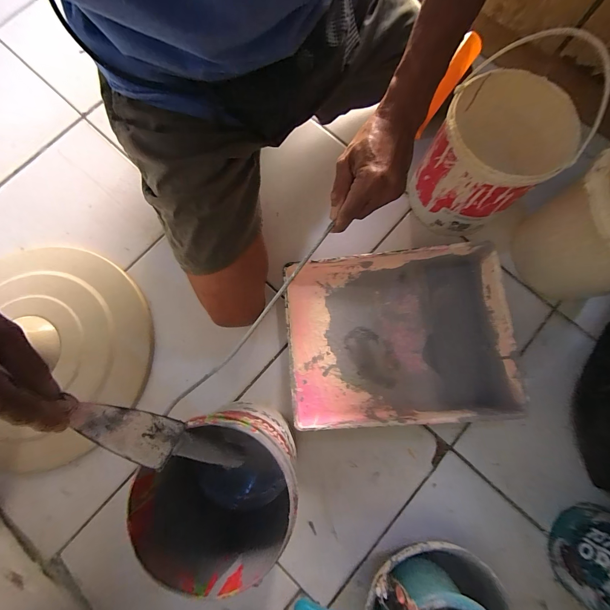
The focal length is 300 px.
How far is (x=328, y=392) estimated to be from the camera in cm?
50.3

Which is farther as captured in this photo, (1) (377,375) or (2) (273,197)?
(2) (273,197)

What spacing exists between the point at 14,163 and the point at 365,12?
0.730 meters

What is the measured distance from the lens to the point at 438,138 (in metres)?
0.465

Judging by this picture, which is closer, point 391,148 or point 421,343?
point 391,148

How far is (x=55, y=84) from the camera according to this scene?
2.144 feet

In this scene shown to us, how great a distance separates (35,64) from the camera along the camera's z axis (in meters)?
0.657

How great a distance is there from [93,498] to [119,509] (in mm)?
47

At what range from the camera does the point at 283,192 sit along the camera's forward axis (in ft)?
1.987

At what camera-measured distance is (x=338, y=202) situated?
0.317m

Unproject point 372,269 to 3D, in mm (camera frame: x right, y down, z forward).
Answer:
(123, -66, 541)

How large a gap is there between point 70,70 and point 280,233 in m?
0.613

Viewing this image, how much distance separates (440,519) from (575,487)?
23.8 cm

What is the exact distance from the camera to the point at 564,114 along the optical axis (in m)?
0.435

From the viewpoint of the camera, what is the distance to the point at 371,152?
0.287 m

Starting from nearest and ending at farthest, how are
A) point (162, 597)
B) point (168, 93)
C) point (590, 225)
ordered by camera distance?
point (168, 93) < point (590, 225) < point (162, 597)

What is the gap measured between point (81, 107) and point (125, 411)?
730 mm

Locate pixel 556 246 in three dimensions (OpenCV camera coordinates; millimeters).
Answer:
(411, -96, 483)

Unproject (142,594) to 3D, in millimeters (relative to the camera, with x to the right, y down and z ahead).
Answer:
(-261, 465, 473)

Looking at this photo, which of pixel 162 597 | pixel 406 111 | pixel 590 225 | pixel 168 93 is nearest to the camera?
pixel 406 111

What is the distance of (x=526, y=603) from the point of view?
0.470m

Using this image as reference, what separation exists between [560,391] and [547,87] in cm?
51.0
